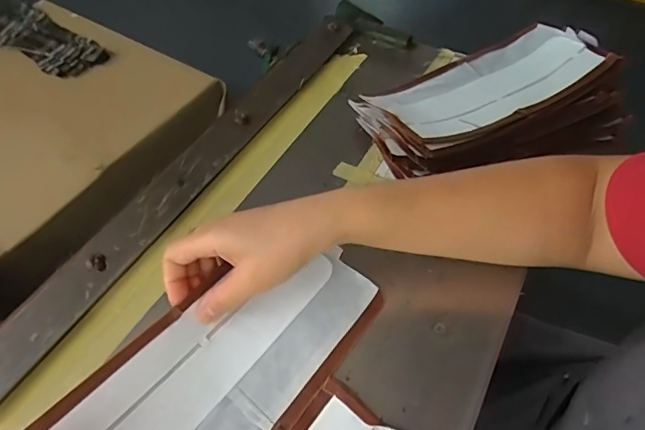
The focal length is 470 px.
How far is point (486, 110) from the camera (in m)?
0.43
